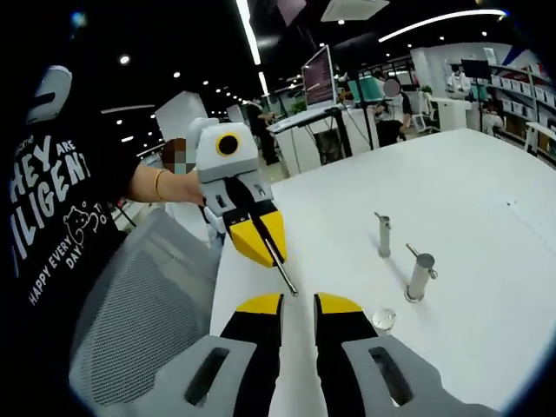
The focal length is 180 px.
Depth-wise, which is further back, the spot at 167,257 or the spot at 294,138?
The spot at 294,138.

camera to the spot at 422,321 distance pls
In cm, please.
Roughly 13.3 cm.

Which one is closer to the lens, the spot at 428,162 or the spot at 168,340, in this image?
The spot at 168,340.

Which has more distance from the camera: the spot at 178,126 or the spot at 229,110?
The spot at 229,110.

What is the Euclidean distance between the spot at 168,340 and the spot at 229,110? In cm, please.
Roughly 572.8 cm.

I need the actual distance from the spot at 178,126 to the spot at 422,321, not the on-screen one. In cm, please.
Roughly 440.3 cm.

